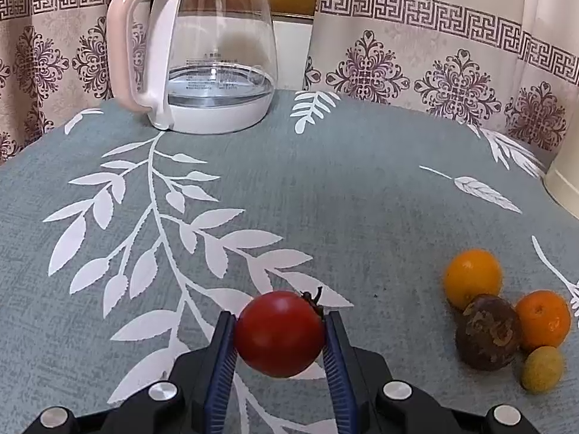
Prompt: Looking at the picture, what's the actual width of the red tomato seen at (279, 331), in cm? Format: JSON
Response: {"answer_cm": 3}

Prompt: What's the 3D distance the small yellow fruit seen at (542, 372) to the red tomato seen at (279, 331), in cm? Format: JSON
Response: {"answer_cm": 15}

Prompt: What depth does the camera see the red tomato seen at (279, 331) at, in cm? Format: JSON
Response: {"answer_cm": 11}

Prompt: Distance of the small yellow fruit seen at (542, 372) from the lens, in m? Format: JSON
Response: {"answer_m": 0.15}

